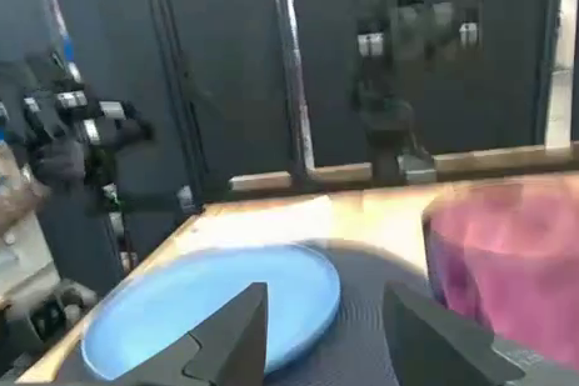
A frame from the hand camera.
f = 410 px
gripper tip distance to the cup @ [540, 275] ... 4 in
